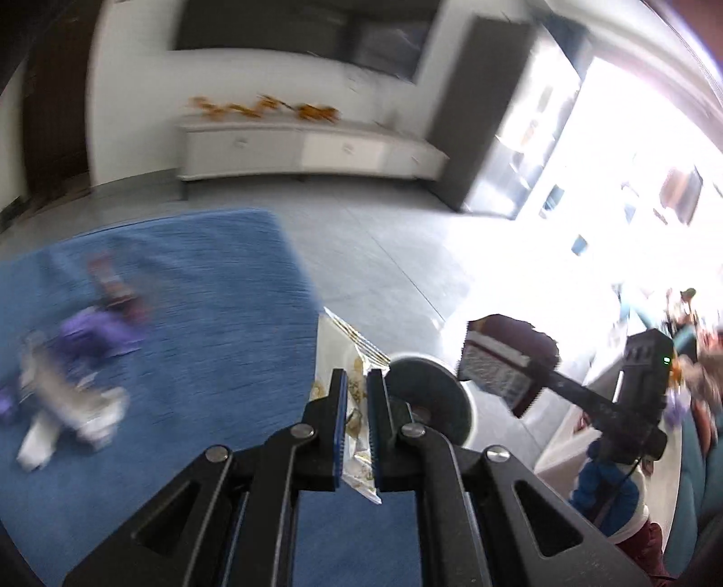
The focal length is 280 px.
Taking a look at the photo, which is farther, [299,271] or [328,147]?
[328,147]

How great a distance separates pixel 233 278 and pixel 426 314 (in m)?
0.870

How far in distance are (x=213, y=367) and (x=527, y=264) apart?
6.930 feet

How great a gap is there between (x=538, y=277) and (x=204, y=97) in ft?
7.757

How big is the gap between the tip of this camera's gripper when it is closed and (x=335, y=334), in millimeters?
27

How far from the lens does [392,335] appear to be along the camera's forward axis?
3.071ft

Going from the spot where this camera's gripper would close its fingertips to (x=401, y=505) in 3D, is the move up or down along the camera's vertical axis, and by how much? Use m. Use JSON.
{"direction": "down", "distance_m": 0.130}

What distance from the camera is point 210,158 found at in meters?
1.086

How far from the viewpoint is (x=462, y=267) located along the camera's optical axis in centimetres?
140.1

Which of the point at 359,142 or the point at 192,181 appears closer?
the point at 192,181

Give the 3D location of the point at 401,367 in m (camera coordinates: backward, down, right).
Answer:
(-0.570, 0.134, 0.092)

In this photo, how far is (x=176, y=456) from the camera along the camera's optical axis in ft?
0.515

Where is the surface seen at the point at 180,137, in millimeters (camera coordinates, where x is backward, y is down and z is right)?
(-1089, -911, -969)

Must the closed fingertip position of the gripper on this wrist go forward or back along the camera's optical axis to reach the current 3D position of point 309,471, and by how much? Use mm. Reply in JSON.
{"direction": "back", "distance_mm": 67}

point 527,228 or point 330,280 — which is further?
point 527,228

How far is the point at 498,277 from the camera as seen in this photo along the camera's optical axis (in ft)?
4.810

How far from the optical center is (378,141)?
1.495m

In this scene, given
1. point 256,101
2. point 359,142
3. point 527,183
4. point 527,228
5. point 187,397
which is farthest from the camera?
point 527,228

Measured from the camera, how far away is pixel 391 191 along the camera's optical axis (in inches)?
73.18

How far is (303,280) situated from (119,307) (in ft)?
0.735

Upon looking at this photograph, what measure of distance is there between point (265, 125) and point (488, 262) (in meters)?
1.477

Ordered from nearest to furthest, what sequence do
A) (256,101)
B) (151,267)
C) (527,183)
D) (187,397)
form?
(187,397), (151,267), (256,101), (527,183)

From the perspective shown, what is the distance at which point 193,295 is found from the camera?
0.869 feet

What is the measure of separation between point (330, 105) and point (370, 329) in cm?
143.9

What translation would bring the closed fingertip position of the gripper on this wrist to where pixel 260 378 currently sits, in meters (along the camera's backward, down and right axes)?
(-0.099, 0.031, -0.085)

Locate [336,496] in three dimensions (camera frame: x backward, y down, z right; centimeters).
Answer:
(-17.7, 14.9, -1.6)

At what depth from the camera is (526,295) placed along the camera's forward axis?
144.4 cm
